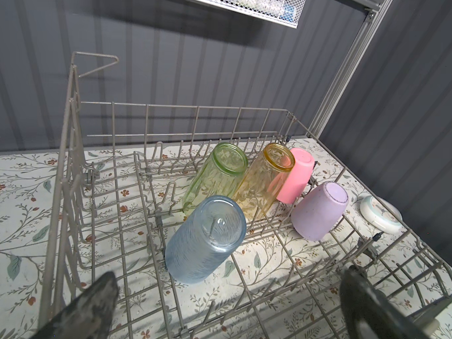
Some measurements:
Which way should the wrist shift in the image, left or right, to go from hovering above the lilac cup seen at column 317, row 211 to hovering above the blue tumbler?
Left.
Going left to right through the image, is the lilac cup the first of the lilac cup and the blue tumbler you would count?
No.
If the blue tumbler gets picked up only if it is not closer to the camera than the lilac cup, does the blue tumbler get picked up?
No.
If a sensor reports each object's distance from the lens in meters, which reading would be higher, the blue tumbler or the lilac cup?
The lilac cup.
